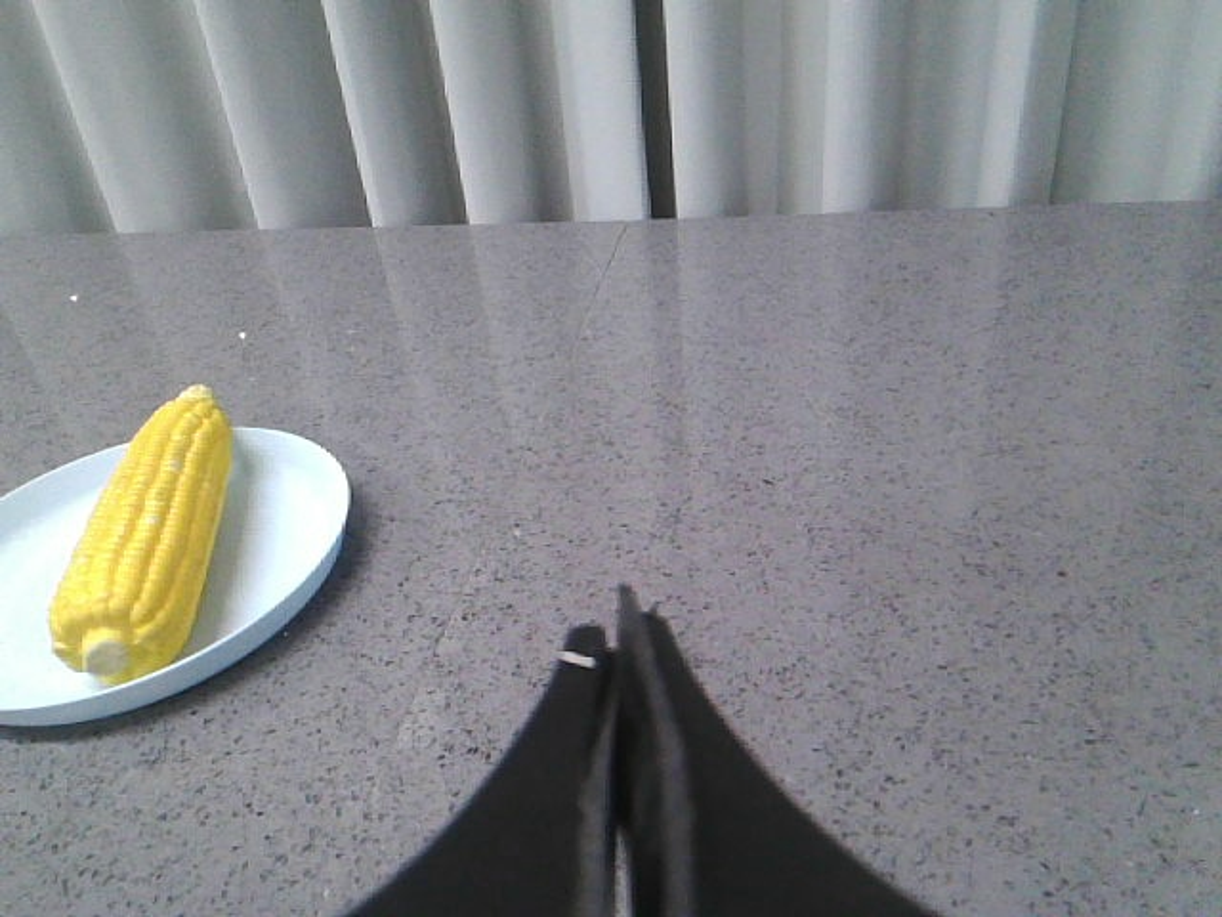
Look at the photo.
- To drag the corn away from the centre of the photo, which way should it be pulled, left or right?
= left
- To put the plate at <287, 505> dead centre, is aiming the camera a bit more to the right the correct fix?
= no
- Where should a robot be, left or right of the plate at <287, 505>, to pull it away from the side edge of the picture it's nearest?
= right
